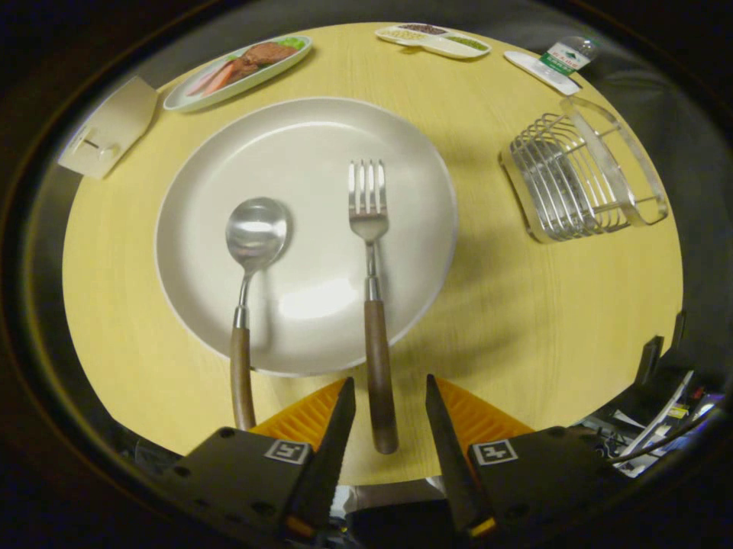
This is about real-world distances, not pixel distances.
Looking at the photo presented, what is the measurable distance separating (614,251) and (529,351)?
0.170 meters

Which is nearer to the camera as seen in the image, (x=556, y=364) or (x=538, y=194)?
(x=538, y=194)

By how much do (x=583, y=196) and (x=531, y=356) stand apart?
147 millimetres

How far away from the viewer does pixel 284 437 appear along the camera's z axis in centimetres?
7.7

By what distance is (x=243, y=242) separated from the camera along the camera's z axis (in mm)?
154

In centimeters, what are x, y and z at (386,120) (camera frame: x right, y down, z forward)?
(1.0, -12.6, 14.5)

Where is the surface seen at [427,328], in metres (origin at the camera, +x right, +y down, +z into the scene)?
(0.041, 0.042, 0.164)

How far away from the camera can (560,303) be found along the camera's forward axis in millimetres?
164

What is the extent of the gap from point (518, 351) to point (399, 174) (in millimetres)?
178

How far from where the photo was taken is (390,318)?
0.144 m

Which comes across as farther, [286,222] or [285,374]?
[286,222]

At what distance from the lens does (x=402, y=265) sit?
0.506ft

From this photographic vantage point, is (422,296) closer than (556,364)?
Yes

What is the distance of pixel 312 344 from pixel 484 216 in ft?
0.532

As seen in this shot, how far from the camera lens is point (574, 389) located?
15.8cm

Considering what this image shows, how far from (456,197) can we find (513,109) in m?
0.176

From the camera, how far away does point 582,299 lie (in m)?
0.164

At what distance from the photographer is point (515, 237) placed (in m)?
0.169

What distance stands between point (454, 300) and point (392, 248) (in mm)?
60

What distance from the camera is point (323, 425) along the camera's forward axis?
0.089 m

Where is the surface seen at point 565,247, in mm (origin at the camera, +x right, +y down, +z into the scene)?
(173, -30, 168)
